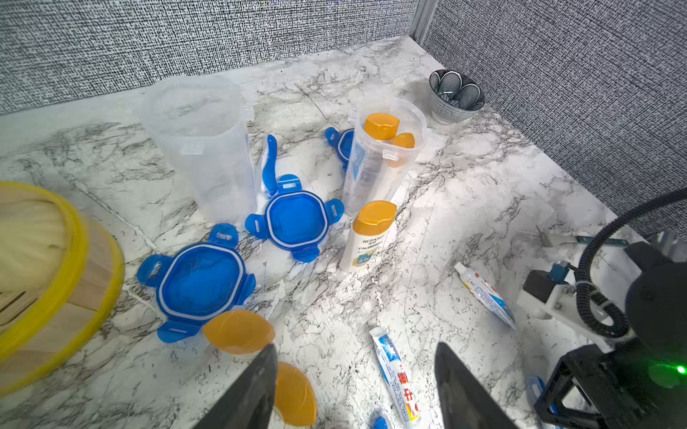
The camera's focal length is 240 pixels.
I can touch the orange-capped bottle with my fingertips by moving 3.4 cm to the right, 5.4 cm up and 21.7 cm forward.
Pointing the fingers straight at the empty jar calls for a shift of 11.9 cm to the left and 4.8 cm up.
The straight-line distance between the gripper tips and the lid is 23.3 cm.
